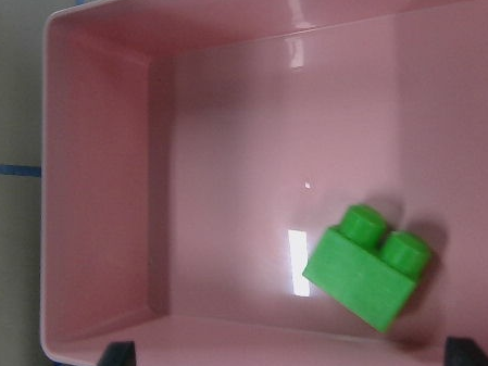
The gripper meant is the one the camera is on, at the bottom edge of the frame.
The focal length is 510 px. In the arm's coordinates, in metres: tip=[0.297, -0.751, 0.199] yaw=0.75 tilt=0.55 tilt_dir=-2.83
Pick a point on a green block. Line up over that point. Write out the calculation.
Green block: at (370, 278)
Spot straight below the gripper: (404, 289)
Offset right in the image ≈ -0.021 m
Offset up in the image ≈ 0.006 m
Image right, in the arm's axes = (cos(yaw), sin(yaw)) = (cos(0.75), sin(0.75)) = (0.732, 0.682)
Image up, in the arm's axes = (-sin(yaw), cos(yaw)) = (-0.682, 0.732)
Move = offset right × image right + offset up × image up = -0.021 × (0.732, 0.682) + 0.006 × (-0.682, 0.732) = (-0.019, -0.010) m
Target = tip + move = (0.297, -0.751) + (-0.019, -0.010) = (0.278, -0.761) m
Length of the move = √((-0.019)² + (-0.010)²) = 0.021 m
Already lined up (within 0.02 m)? 0.021 ≥ 0.02, so no
